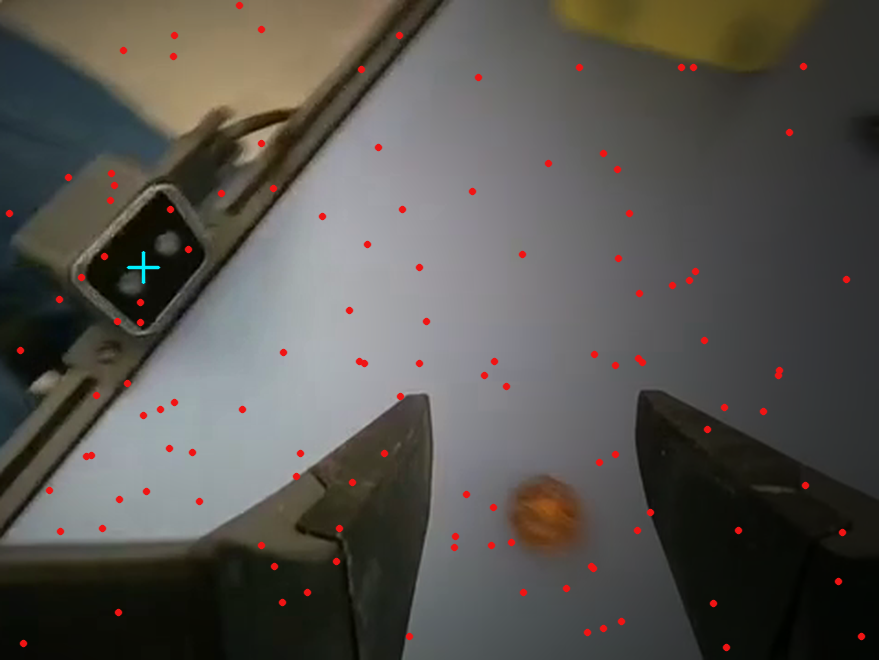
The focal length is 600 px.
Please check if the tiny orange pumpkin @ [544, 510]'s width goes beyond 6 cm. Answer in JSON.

{"estimate": false}

